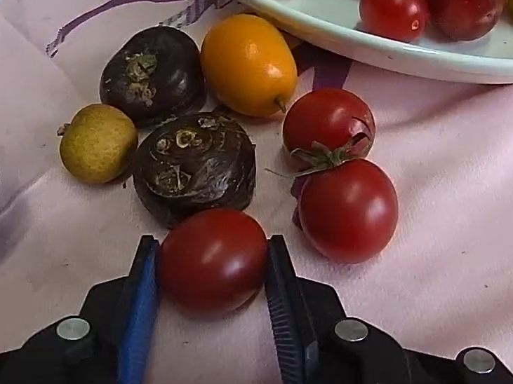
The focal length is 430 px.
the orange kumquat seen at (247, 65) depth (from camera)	15 centimetres
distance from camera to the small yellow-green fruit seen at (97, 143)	15 centimetres
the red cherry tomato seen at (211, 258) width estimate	3 centimetres
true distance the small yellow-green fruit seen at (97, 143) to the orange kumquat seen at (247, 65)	6 centimetres
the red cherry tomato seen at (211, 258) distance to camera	11 centimetres
